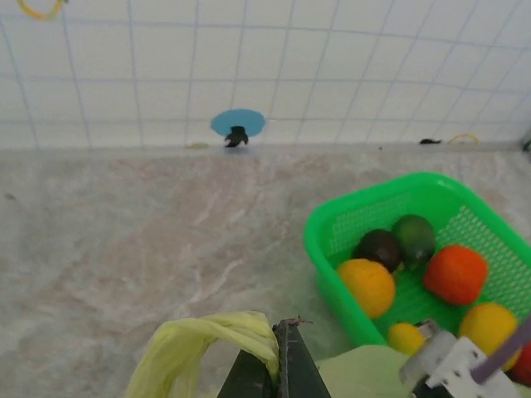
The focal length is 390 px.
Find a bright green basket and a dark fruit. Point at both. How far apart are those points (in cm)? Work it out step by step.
Bright green basket: at (522, 278), depth ≈ 47.7 cm
Dark fruit: at (378, 246), depth ≈ 48.5 cm
Offset in the image plane ≈ 18.0 cm
Depth offset = 48.5 − 47.7 = 0.8 cm
Distance = √(offset in the image plane² + depth offset²) = √(18.0² + 0.8²) = 18.0 cm
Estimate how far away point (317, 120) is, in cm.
67.6
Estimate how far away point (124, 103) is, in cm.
57.1
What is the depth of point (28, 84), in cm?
51.7
